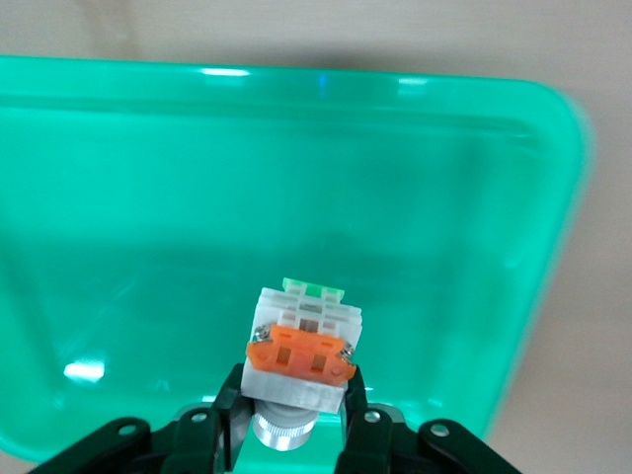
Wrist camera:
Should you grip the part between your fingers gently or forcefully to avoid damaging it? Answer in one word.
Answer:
Gently
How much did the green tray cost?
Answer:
I can't tell the tray's price from a photo.
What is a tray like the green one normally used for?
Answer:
It is normally used for holding, sorting or carrying items.
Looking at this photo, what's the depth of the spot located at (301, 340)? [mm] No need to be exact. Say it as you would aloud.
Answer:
One hundred twenty-one millimetres.
